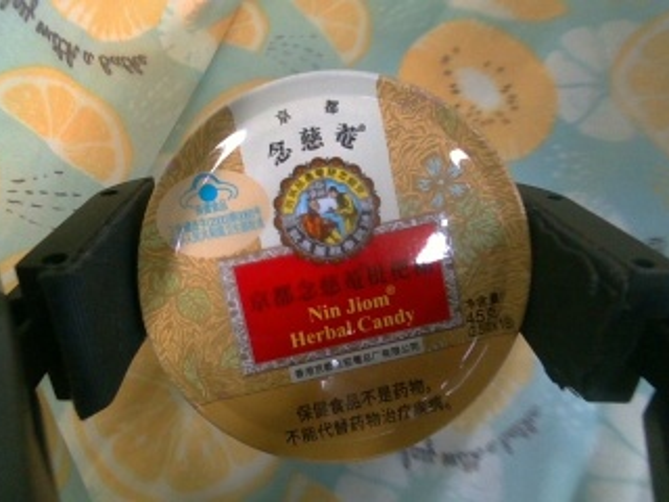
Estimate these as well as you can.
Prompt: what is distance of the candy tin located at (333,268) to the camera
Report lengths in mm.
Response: 80 mm

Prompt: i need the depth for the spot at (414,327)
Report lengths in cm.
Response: 8.3 cm

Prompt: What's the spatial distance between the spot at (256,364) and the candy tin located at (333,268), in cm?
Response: 2.1 cm

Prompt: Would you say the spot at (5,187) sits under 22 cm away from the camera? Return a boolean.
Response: True

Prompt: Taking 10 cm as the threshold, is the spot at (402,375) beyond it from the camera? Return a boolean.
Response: False

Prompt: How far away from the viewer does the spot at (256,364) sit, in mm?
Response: 78 mm

